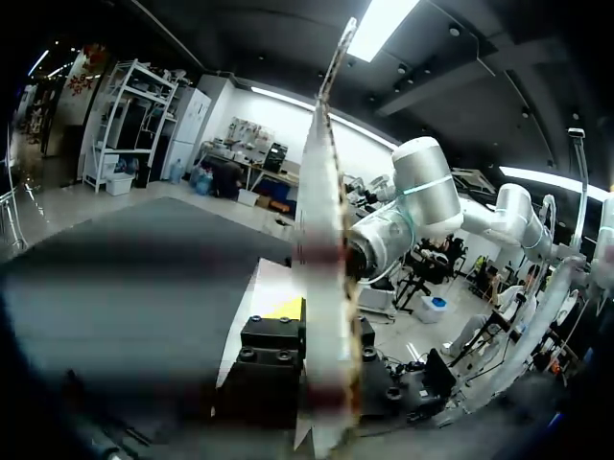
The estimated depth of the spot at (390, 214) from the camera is 37 cm.
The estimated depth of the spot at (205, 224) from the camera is 57 cm.
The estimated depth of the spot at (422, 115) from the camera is 340 cm.
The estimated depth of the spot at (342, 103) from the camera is 399 cm.
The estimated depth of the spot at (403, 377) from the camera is 77 cm.
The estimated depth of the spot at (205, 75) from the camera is 341 cm.
